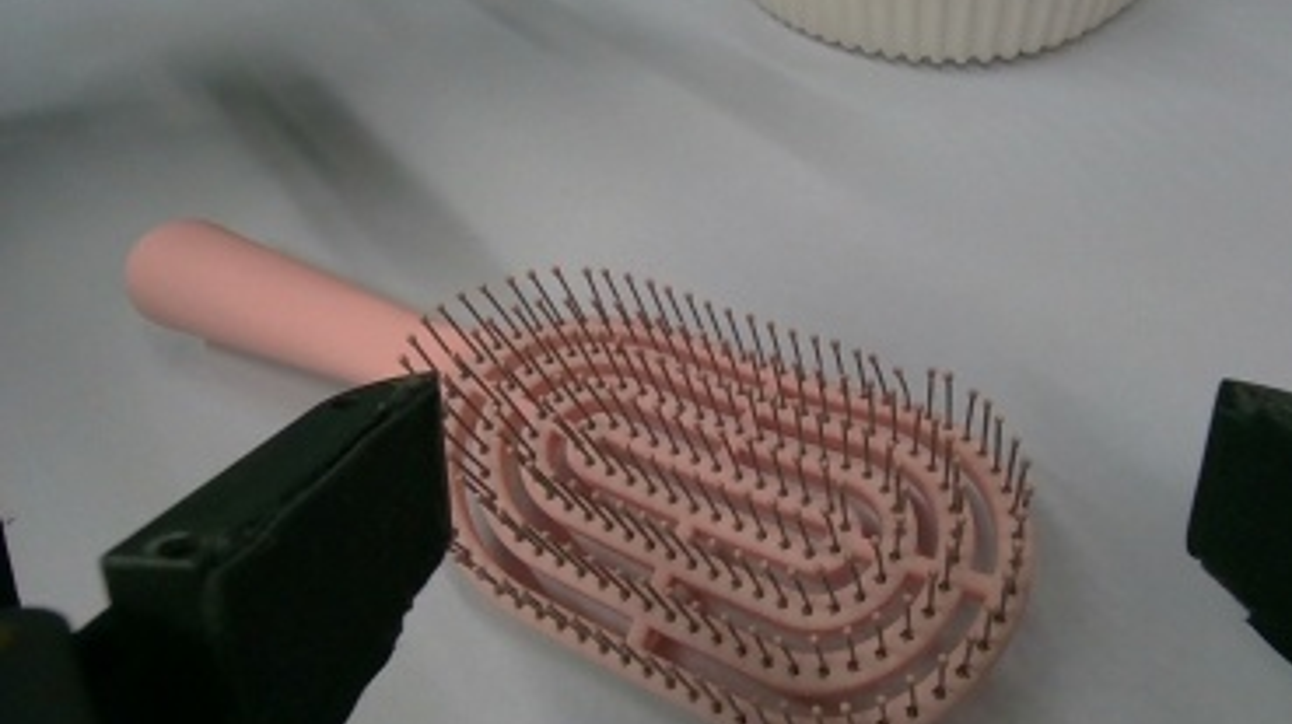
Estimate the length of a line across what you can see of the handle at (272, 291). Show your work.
Real span: about 2.5 cm
Endpoints: (252, 354), (284, 258)
Span in the image = sqrt((284 - 252)^2 + (354 - 258)^2) = 101 px
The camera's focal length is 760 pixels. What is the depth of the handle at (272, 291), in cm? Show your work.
Depth = focal length * real span / span in the image = 760 * 2.5 / 101 = 18.8 cm
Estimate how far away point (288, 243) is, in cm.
23.4
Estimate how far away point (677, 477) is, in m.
0.15
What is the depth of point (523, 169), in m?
0.24
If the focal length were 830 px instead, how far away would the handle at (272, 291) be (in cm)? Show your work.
Depth = focal length * real span / span in the image = 830 * 2.5 / 101 = 20.5 cm
